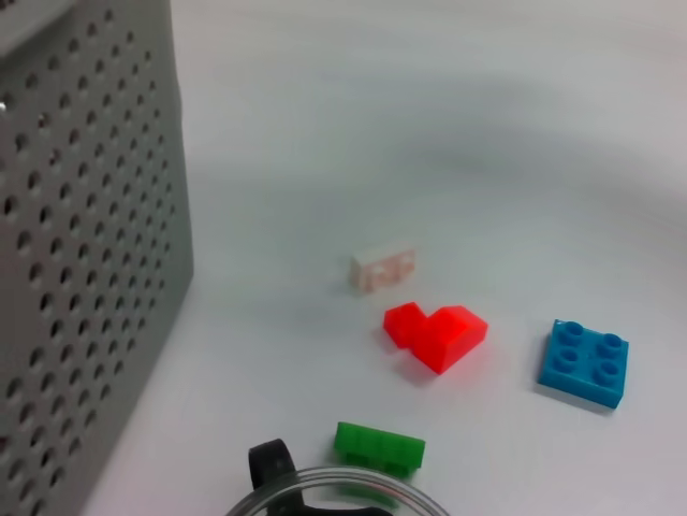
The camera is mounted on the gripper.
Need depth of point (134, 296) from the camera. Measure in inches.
8.9 in
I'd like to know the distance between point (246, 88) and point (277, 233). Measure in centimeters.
15.9 cm
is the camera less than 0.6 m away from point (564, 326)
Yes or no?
yes
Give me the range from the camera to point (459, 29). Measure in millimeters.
543 mm
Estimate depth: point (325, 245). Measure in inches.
13.1 in
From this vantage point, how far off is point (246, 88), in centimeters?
45.3 cm
